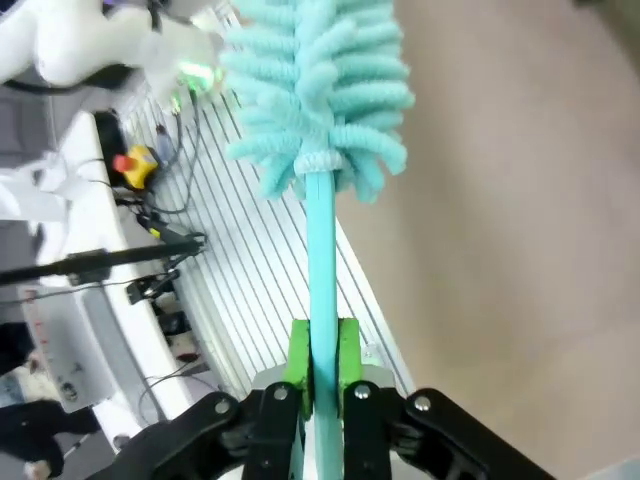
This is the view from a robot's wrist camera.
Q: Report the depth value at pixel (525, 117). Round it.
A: Looking through the camera, pixel (525, 117) is about 35 cm away.
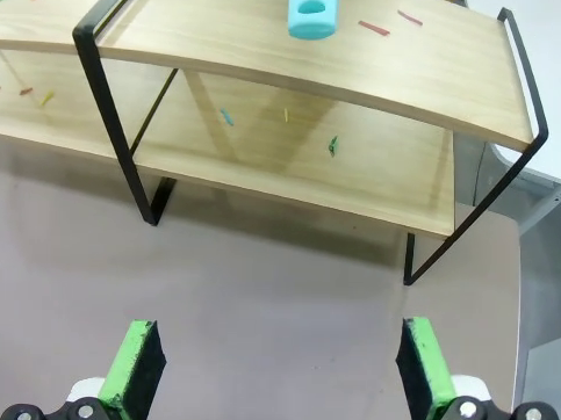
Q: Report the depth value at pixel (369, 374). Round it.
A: Looking through the camera, pixel (369, 374) is about 54 cm away.
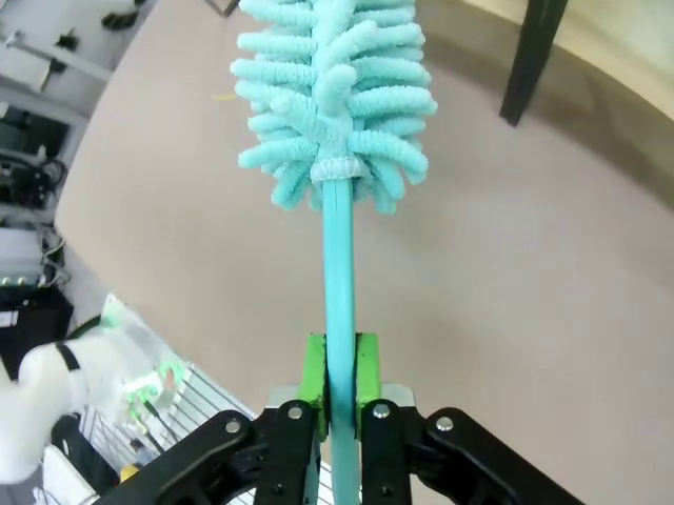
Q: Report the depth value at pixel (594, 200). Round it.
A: Looking through the camera, pixel (594, 200) is about 32 cm away.
